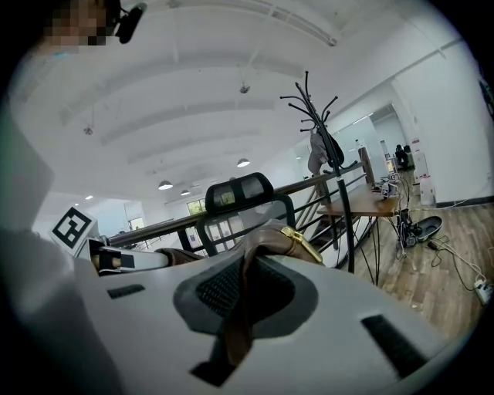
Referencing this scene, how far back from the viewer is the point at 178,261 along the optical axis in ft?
0.492

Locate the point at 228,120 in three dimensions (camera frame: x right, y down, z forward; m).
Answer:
(-0.616, -2.374, 3.303)

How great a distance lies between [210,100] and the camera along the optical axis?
2.387 metres

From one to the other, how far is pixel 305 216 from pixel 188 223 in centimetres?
279.3

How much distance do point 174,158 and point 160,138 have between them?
3.122ft

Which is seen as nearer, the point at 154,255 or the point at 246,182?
the point at 154,255

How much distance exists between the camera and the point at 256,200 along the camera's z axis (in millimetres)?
598

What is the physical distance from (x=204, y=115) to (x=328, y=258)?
13.307 feet

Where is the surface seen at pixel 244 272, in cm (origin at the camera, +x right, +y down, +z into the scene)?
(-0.3, 6.8, 9.0)

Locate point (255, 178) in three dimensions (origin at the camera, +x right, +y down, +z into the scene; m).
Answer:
(0.037, -0.089, 0.615)

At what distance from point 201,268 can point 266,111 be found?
14.145ft

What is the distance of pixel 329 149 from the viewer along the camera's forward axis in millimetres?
600

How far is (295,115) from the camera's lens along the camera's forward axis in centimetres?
282.9

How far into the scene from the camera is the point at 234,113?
10.069ft

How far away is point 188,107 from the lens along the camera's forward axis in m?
2.344

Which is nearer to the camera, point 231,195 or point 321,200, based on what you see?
point 231,195

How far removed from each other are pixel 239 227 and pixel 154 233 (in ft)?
1.890

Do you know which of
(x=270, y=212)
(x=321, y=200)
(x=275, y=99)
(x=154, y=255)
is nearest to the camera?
(x=154, y=255)

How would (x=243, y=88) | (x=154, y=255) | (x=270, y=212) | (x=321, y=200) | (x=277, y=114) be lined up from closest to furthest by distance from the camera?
(x=154, y=255)
(x=270, y=212)
(x=321, y=200)
(x=243, y=88)
(x=277, y=114)

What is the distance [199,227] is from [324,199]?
1.194 m

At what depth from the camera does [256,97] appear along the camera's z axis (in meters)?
2.677

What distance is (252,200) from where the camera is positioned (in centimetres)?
59.9

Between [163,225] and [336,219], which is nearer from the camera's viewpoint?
[163,225]
